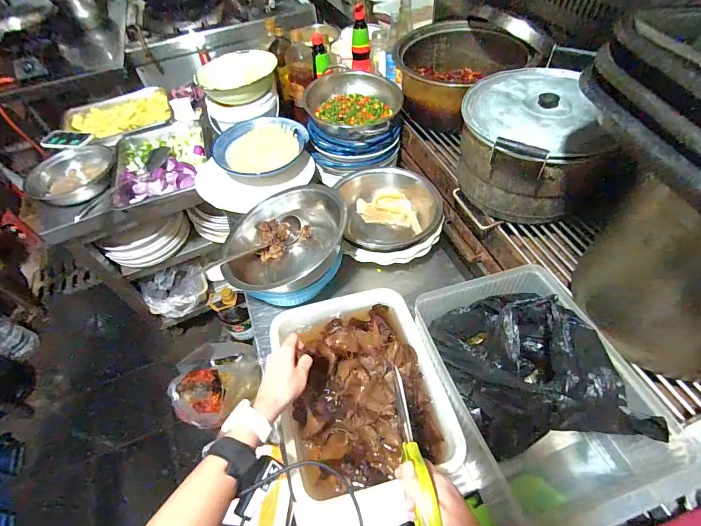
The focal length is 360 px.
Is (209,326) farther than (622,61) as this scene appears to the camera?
Yes

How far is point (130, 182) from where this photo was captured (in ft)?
3.576

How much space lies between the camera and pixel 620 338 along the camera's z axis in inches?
21.64

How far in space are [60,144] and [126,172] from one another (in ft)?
1.040

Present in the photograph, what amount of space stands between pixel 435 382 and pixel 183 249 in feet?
3.822

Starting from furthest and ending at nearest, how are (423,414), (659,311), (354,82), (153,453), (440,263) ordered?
(153,453) → (354,82) → (440,263) → (423,414) → (659,311)

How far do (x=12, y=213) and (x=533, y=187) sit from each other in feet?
9.021

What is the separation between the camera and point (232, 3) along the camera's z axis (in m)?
2.045

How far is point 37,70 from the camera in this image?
1.825m

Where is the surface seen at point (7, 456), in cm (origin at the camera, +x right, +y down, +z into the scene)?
(-125.1, 70.6, 129.6)

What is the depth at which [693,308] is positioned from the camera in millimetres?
446

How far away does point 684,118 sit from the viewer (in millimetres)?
329

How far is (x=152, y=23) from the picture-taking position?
7.268 feet

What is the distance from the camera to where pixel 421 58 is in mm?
1067

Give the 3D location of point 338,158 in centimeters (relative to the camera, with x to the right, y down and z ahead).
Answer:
(-3.2, -26.9, 93.8)

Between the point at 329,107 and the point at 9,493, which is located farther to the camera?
the point at 9,493

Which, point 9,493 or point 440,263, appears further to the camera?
point 9,493

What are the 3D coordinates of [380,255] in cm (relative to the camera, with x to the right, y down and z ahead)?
(6.8, -1.5, 81.8)

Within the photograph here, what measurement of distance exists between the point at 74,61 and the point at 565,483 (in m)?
2.807

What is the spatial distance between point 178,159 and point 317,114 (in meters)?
0.491

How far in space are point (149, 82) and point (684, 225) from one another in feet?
7.490

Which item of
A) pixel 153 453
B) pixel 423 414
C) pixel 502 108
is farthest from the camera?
pixel 153 453

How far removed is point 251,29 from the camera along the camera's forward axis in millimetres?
2268
